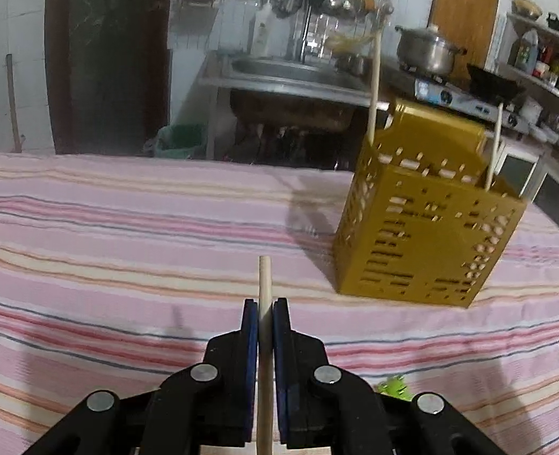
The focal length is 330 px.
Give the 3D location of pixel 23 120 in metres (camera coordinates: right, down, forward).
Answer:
(-1.357, -0.574, 1.312)

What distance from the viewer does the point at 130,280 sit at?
0.861ft

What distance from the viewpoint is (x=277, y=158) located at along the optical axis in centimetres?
130.9

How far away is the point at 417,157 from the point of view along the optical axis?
0.300 m

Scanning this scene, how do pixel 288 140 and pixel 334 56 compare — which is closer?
pixel 288 140

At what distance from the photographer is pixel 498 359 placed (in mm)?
252

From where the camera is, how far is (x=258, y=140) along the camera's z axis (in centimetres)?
120.5

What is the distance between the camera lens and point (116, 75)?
4.343 feet

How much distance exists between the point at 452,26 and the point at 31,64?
213.8 centimetres

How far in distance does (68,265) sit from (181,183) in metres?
0.177

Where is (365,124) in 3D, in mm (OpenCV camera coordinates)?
(316, -373, 1141)

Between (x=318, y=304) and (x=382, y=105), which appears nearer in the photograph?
(x=318, y=304)

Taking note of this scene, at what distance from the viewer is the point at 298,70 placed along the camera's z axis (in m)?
1.164

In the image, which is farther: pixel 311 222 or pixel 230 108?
pixel 230 108

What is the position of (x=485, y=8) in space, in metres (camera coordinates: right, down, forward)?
(1.135, -1.179, 1.248)

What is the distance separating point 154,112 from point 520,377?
1.653 m

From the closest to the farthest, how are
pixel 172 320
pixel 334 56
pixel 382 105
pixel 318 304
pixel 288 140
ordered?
pixel 172 320, pixel 318 304, pixel 382 105, pixel 288 140, pixel 334 56

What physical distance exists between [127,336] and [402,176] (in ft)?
0.776

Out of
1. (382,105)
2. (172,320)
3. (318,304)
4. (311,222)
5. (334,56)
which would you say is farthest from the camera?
(334,56)

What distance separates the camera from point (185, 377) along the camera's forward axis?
7.2 cm

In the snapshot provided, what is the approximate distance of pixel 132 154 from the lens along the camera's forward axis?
158.5cm

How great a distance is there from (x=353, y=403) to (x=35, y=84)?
6.105 ft

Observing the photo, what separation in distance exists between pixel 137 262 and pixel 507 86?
63.16 inches
